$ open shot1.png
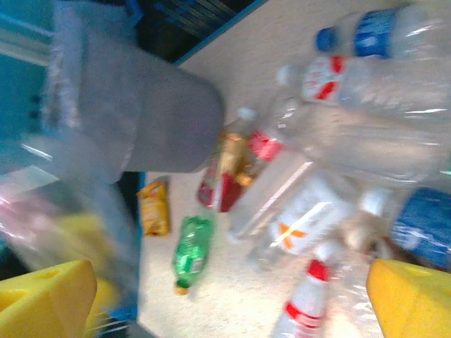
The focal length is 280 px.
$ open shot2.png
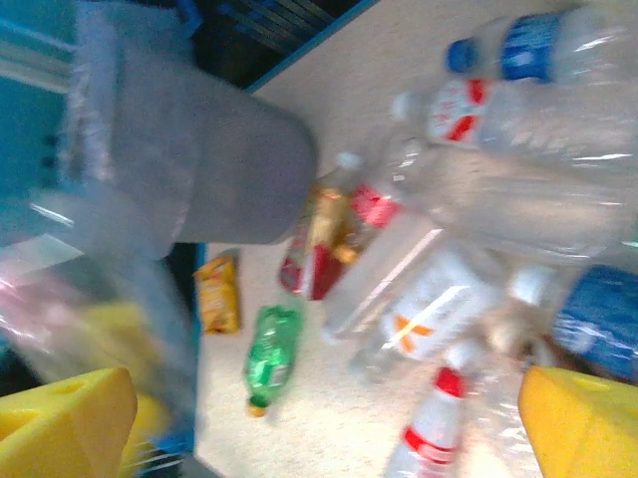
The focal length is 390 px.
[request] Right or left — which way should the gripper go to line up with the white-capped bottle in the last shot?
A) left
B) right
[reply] B)
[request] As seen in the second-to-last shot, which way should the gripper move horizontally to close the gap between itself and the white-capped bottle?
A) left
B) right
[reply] B)
